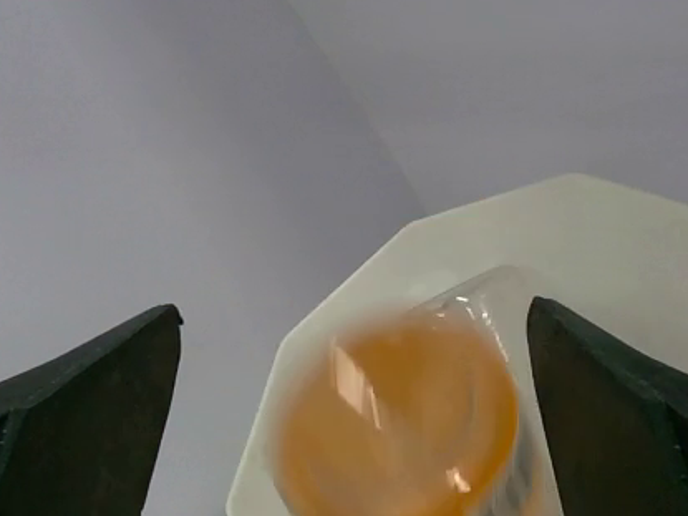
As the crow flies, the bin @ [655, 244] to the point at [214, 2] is 422 mm.
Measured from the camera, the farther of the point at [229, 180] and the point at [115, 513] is the point at [229, 180].
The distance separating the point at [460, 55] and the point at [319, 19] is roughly 155 mm.
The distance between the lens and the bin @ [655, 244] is 268 mm.
